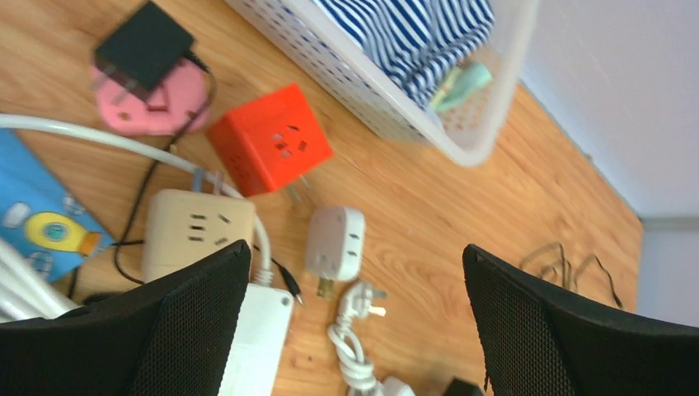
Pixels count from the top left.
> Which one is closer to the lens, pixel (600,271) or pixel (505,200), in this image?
pixel (505,200)
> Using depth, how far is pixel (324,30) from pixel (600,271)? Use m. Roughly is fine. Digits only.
0.70
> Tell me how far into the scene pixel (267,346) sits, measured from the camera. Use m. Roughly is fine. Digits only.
0.25
